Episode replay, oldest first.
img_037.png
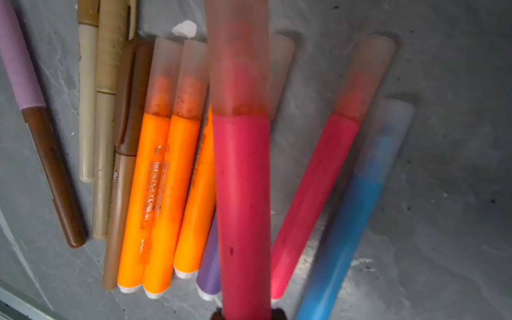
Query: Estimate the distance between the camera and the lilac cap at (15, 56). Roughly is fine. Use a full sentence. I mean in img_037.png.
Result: In camera coordinates, the lilac cap at (15, 56) has a depth of 0.15 m.
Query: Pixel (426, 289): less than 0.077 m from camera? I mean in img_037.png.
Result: Nope.
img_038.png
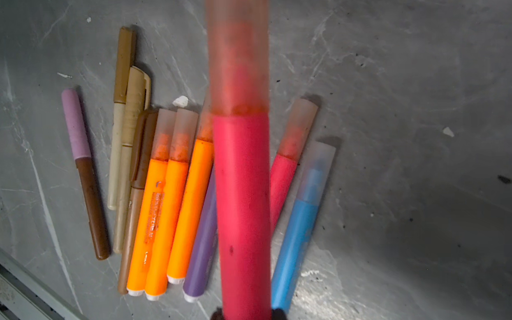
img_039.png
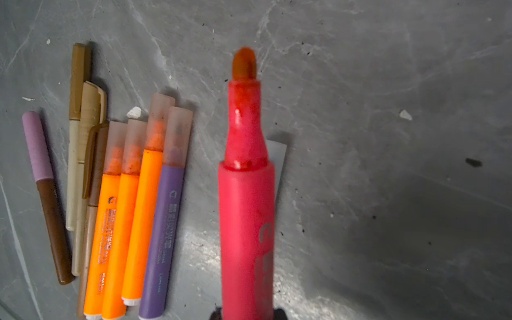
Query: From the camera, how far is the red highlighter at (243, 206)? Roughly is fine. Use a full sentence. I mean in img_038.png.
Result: Along the camera's viewing axis, the red highlighter at (243, 206) is 0.07 m out.
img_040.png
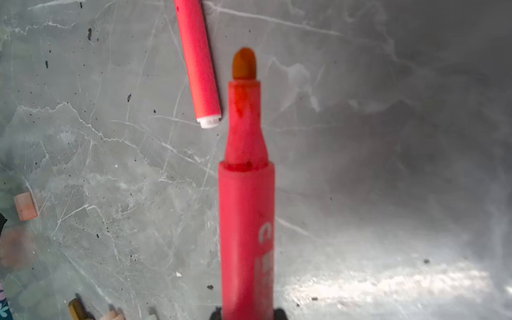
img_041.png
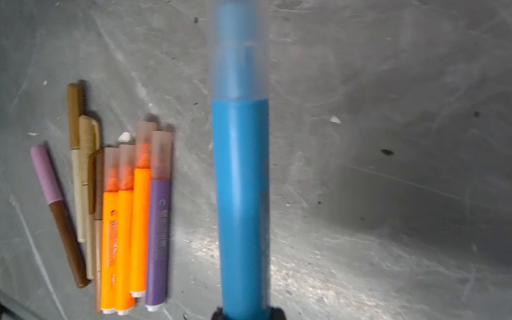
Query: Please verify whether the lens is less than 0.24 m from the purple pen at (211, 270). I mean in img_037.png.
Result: Yep.
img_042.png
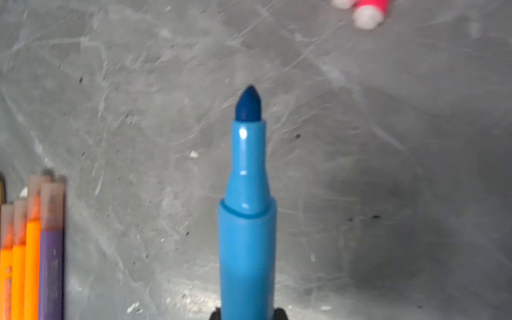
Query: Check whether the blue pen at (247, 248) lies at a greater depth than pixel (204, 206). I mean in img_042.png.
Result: Nope.
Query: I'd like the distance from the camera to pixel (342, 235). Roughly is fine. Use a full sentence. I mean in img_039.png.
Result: The estimated depth of pixel (342, 235) from the camera is 0.15 m.
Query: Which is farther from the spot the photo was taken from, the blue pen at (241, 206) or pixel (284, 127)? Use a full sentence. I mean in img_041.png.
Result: Looking at the blue pen at (241, 206) and pixel (284, 127), the one further back is pixel (284, 127).
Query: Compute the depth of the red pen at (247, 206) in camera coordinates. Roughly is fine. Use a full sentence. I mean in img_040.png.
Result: The estimated depth of the red pen at (247, 206) from the camera is 0.06 m.
